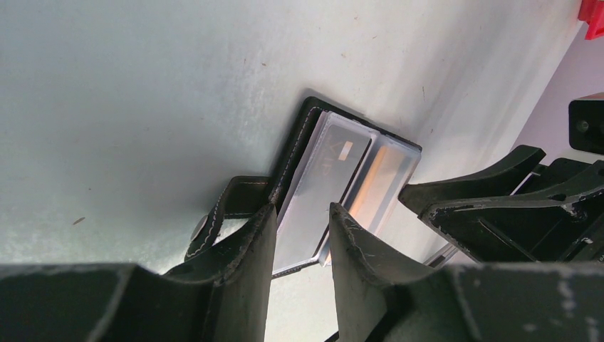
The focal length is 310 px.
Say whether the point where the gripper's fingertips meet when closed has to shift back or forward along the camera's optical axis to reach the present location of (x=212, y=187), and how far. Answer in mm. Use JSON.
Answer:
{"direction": "back", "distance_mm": 26}

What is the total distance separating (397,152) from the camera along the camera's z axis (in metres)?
0.21

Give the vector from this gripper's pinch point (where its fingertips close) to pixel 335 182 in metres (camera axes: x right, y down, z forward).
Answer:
(0.019, -0.012, 0.024)

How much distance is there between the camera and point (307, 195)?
6.38 inches

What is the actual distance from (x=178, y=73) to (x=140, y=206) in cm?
4.7

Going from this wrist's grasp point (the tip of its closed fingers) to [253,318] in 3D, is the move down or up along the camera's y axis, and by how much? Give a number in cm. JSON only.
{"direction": "down", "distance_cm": 2.4}

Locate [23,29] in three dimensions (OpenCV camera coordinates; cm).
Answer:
(-6.1, -3.1, 6.6)

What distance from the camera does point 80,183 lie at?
0.287 feet

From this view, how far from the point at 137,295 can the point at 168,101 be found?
0.07 metres

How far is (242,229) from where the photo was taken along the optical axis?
0.349 ft

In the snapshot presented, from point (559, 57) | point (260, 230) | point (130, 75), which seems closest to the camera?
point (130, 75)

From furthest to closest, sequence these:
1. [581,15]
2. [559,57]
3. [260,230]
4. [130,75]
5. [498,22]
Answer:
[559,57] > [581,15] > [498,22] > [260,230] > [130,75]

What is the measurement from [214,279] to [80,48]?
6.5 cm

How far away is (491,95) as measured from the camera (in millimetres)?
352

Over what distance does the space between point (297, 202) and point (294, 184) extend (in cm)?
1.3

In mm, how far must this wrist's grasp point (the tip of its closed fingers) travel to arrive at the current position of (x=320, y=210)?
32

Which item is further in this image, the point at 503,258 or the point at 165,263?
the point at 503,258

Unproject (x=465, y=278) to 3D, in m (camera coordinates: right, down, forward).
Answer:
(0.017, 0.011, 0.033)

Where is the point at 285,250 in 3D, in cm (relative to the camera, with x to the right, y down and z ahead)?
(-1.0, 4.4, 17.3)

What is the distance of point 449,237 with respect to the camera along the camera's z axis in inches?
7.88

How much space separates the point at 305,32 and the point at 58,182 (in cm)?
9.7

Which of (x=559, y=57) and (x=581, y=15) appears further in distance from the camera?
(x=559, y=57)

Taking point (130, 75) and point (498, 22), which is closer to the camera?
point (130, 75)

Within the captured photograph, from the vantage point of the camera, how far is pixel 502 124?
47.3cm

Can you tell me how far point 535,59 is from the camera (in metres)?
0.43

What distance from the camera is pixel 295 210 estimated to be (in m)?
0.16

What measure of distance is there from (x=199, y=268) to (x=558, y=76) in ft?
2.73
